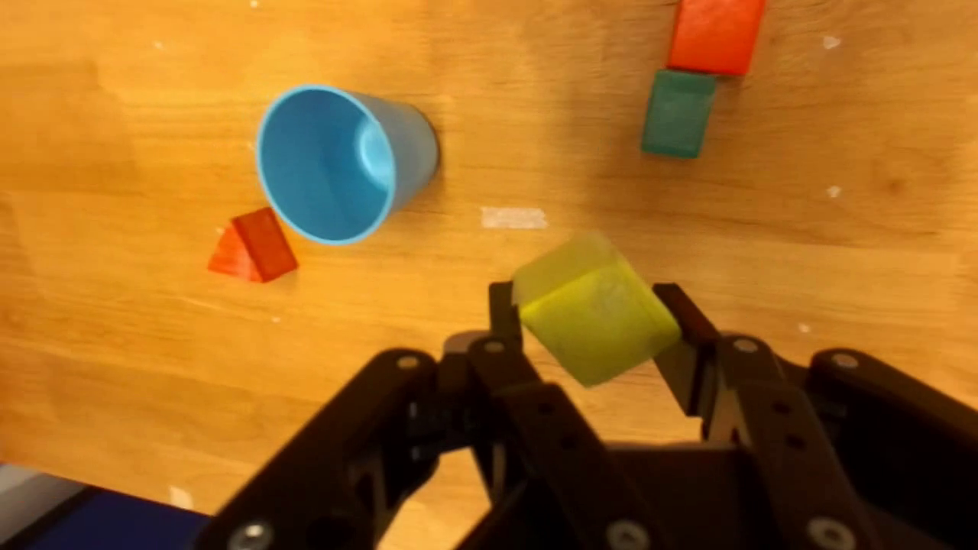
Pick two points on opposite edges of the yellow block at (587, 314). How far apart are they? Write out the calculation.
Actual size ≈ 3.0 cm
Opposite edges: (547, 348), (637, 274)
Size in the image = sqrt((637 - 547)^2 + (348 - 274)^2) = 117 px
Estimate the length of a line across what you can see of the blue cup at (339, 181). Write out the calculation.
Actual size ≈ 7.8 cm
Opposite edges: (325, 243), (360, 93)
Size in the image = sqrt((360 - 325)^2 + (243 - 93)^2) = 154 px
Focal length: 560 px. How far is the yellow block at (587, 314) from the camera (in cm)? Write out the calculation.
Distance from the camera = focal length * actual size / size in the image = 560 * 3.0 / 117 = 14.4 cm
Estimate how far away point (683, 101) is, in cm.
26.6
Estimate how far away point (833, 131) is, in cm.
28.2
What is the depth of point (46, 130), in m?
0.446
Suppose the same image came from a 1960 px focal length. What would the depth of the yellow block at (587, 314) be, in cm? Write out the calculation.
Distance from the camera = focal length * actual size / size in the image = 1960 * 3.0 / 117 = 50.3 cm
